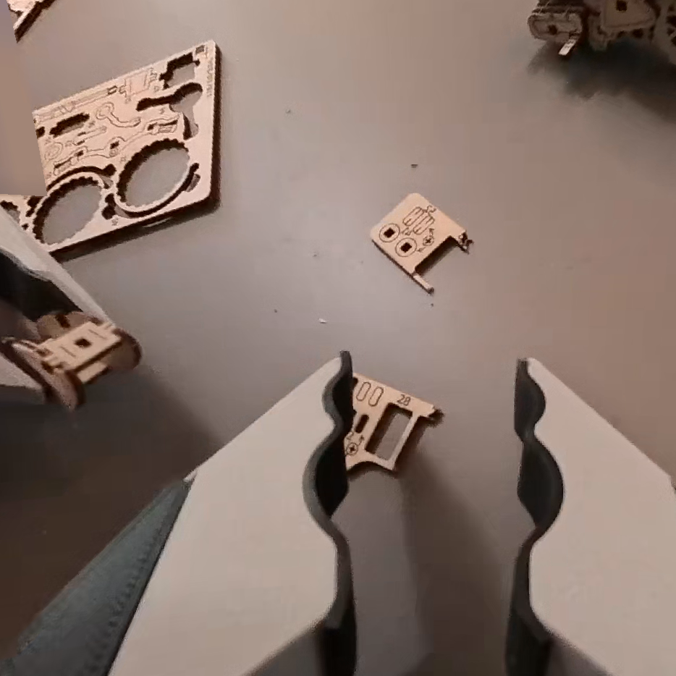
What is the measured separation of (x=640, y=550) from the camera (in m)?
0.071

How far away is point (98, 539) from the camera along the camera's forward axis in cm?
19.4

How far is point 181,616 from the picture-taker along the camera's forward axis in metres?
0.072

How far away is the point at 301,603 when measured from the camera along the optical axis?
0.071 meters

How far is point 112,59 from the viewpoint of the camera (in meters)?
0.319

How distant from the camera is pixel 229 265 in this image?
0.225 m

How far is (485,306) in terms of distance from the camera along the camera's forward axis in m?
0.173

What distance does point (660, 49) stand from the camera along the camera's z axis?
189 millimetres

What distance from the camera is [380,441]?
0.548ft
